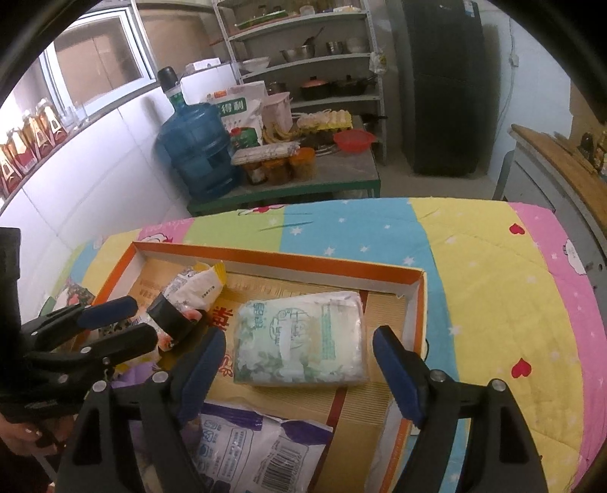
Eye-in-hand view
Let me know the depth of the quilt-covered counter at pixel x=493, y=273. (in cm) 14.1
Which lies at a shorter distance from the camera: the tissue pack at pixel x=300, y=338 or the purple bag at pixel x=243, y=444? purple bag
Next: the point at x=191, y=152 or the orange-rimmed box at pixel x=415, y=300, which is closer to the camera? orange-rimmed box at pixel x=415, y=300
How far is the quilt-covered counter at pixel x=493, y=273 away from the point at x=151, y=284 (cm)? 32.9
Which has more distance from the camera: the point at x=151, y=284 or the point at x=394, y=180? point at x=394, y=180
How far away does the point at x=282, y=338 sit from the point where this was shot (cm)? 12.4
In terms of distance from the camera, by what margin does the point at x=164, y=324 exceed the point at x=384, y=360 (cm)? 5.0
